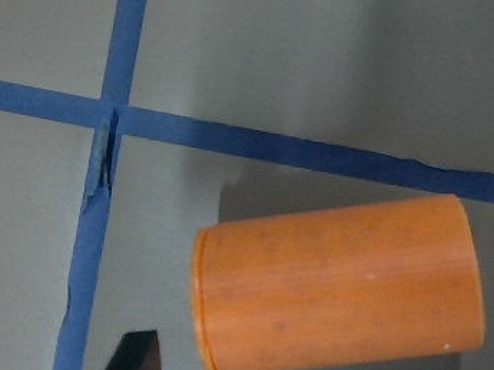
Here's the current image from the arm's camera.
(1) Does the plain orange cylinder at pixel x=334, y=287 measure less than 0.027 m from side to side? Answer in JSON.
Solution: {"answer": false}
(2) Roughly how long would you say the plain orange cylinder at pixel x=334, y=287 is? I need it in m. No need to be exact. Answer in JSON.
Solution: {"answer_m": 0.08}
(3) What distance separates the plain orange cylinder at pixel x=334, y=287 from the camera? I need it in m. No need to be exact. Answer in JSON.
Solution: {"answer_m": 0.18}
